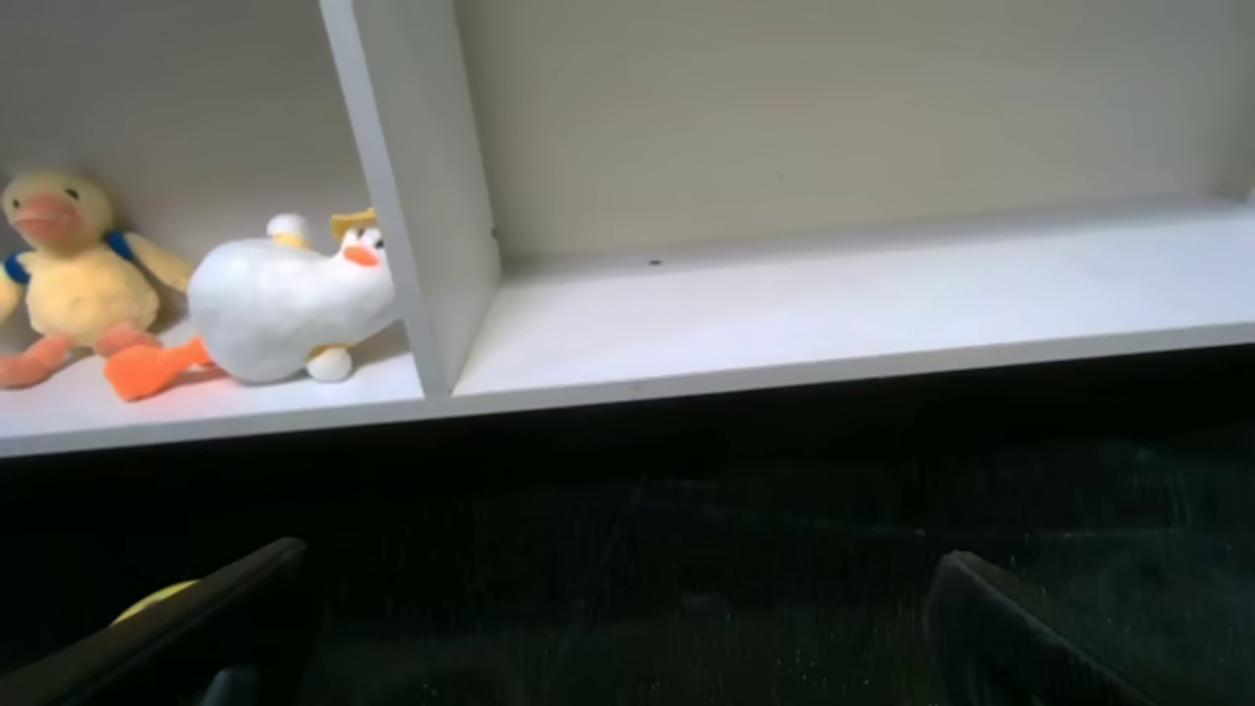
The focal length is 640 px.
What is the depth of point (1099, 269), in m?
0.37
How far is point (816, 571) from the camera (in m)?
0.30
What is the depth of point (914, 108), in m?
0.43
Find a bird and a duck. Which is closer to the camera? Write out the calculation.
Bird: pixel (295, 312), depth: about 31.8 cm
Duck: pixel (71, 275), depth: about 37.7 cm
Compare the depths: 31.8 < 37.7
Closer to the camera: bird
